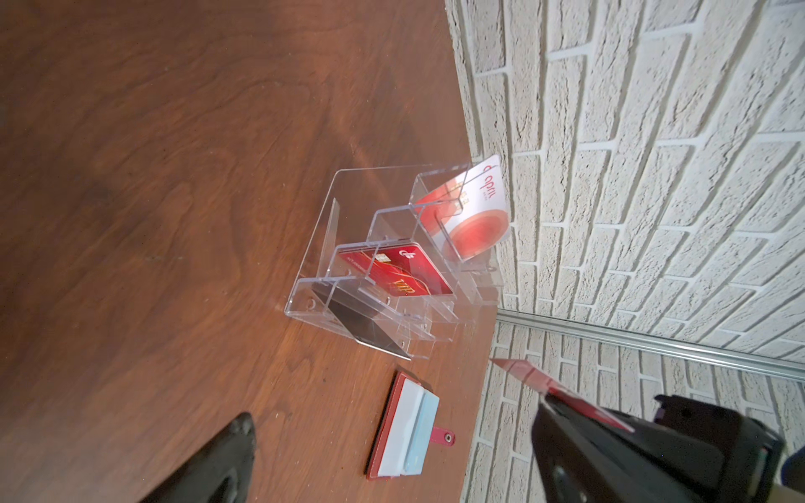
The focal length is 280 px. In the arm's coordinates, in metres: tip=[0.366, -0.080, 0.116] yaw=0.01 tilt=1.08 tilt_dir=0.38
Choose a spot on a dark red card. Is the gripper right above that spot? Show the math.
Dark red card: pixel (401, 268)
Spot straight below the gripper: (213, 353)
Offset right in the image ≈ 0.089 m
Offset up in the image ≈ 0.034 m
Image right, in the arm's axes = (cos(yaw), sin(yaw)) = (cos(0.01), sin(0.01)) = (1.000, 0.010)
Image up, in the arm's axes = (-sin(yaw), cos(yaw)) = (-0.010, 1.000)
Move = offset right × image right + offset up × image up = 0.089 × (1.000, 0.010) + 0.034 × (-0.010, 1.000) = (0.089, 0.035) m
Goal = tip + move = (0.366, -0.080) + (0.089, 0.035) = (0.455, -0.045) m
Distance to move = √(0.089² + 0.035²) = 0.096 m
Lined up (within 0.02 m)? 0.096 ≥ 0.02, so no
